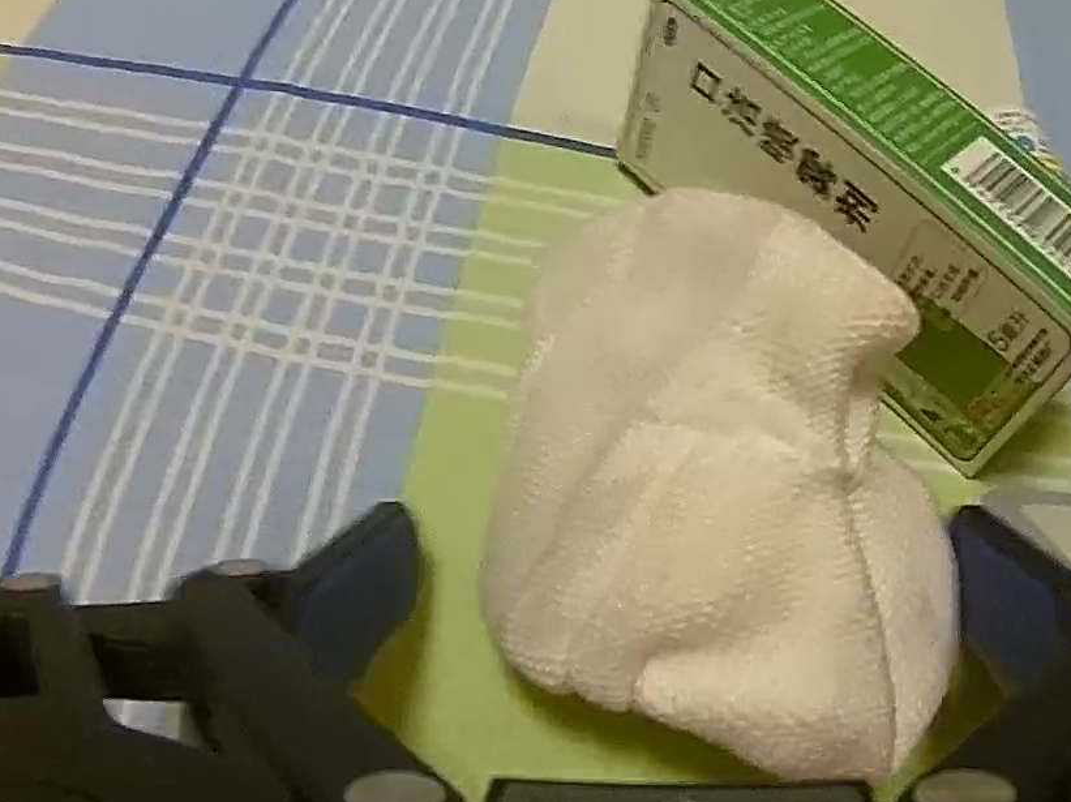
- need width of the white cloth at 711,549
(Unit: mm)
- 68 mm
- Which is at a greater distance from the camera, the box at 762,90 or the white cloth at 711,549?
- the box
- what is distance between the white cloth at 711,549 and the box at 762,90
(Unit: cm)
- 9.8 cm
